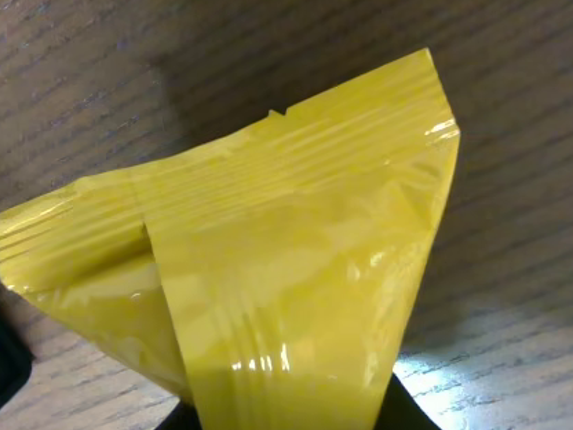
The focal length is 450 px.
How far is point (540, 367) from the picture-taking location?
9.2 cm

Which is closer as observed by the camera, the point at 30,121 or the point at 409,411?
the point at 409,411

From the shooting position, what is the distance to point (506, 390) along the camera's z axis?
0.312 feet

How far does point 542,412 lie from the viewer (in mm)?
96

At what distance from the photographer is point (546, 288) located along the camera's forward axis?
0.285 ft

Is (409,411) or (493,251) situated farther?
(493,251)

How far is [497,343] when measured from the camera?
0.092 metres

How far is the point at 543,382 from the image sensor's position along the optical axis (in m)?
0.093

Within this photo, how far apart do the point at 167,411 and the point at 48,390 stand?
31 mm

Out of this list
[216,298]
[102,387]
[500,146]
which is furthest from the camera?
[102,387]

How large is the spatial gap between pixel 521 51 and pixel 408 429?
6.2cm

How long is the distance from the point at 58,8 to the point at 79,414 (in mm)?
95

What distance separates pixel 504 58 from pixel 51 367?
0.120m

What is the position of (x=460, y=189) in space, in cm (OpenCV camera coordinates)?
(3.2, -0.5, 8.3)

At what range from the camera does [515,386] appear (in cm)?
9.4

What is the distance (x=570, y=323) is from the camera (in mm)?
88

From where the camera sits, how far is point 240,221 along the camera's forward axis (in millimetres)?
60

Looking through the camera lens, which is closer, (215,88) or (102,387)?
(215,88)

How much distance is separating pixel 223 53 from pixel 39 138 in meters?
0.043

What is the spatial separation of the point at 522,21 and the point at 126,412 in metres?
0.120

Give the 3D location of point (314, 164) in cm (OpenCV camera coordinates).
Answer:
(0.4, -0.7, 6.1)

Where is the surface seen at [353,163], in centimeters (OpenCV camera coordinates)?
(0.9, -0.7, 6.2)

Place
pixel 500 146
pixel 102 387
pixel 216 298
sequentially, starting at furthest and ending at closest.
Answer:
pixel 102 387 → pixel 500 146 → pixel 216 298
